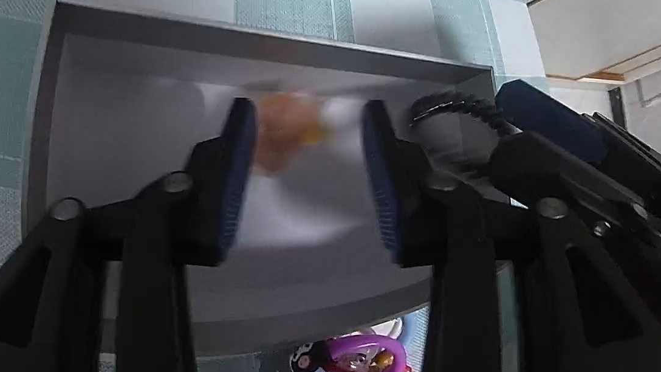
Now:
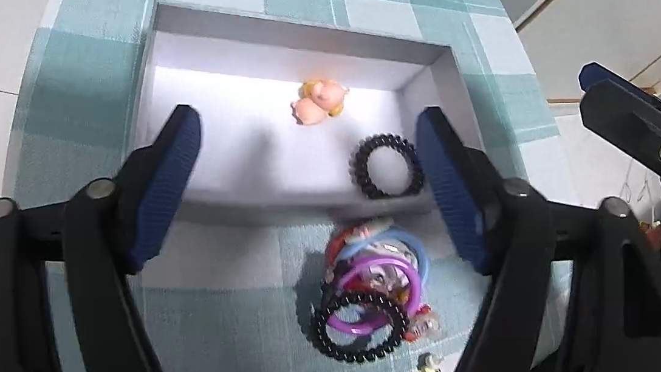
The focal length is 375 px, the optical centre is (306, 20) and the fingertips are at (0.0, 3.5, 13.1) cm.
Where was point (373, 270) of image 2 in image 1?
[354, 351]
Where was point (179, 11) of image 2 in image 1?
[89, 11]
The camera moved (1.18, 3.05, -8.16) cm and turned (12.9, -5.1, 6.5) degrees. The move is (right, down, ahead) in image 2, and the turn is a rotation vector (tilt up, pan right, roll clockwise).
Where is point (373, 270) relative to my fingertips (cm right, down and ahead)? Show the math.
Match in image 1: (354, 351)
Lens distortion: too large to triangulate
Depth ≈ 16.1 cm
Right of the camera ≈ 3.5 cm
Down from the camera ≈ 12.9 cm
From the fingertips = (right, down, depth) − fingertips = (3.5, 12.9, 16.1) − (0.0, 3.5, 13.1) = (3.5, 9.4, 3.0) cm
Between the fingers? no
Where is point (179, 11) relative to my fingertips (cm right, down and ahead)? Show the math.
Match in image 1: (89, 11)
Lens distortion: significant, but it mostly cancels in the depth
With the camera's turn undone = (89, 11) rotated by (-12.9, 5.1, -6.5) degrees = (132, 117)
Parallax in y = 117 − 11 = 106 px
Pixels from centre = 117 − 20 = 97 px
Depth = (focal length × move down − pixels from centre × move ahead) / parallax = (375 × 3.05 − 97 × (-8.16)) / 106 = (1143.75 − (-791.52)) / 106 = 1935.27 / 106 = 18.3 cm
Right of the camera ≈ -6.4 cm
Down from the camera ≈ -0.5 cm
From the fingertips = (right, down, depth) − fingertips = (-6.4, -0.5, 18.3) − (0.0, 3.5, 13.1) = (-6.4, -4.0, 5.2) cm
Between the fingers? no
